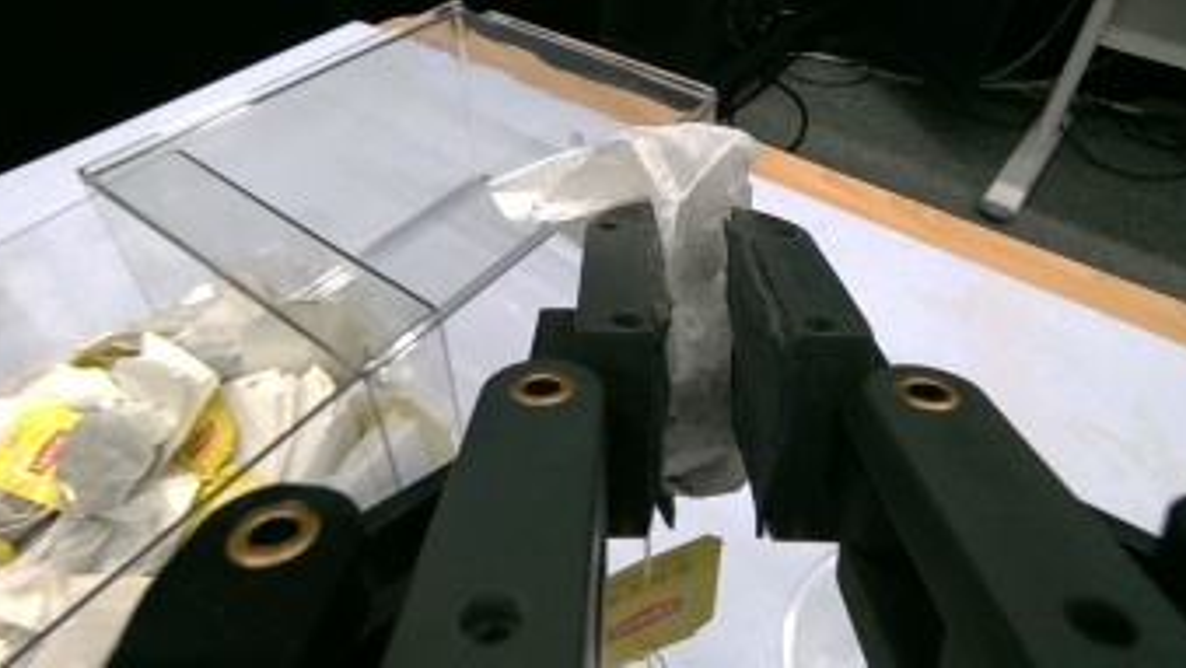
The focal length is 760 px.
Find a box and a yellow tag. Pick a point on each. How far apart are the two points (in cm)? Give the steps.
Box: pixel (278, 257), depth ≈ 25.5 cm
Yellow tag: pixel (19, 470), depth ≈ 23.4 cm
Offset across the image ≈ 9.7 cm
Depth offset = 25.5 − 23.4 = 2.1 cm
Distance = √(offset across the image² + depth offset²) = √(9.7² + 2.1²) = 9.9 cm
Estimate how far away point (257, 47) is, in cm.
124.7
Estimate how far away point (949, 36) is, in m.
1.585
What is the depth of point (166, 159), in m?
0.283
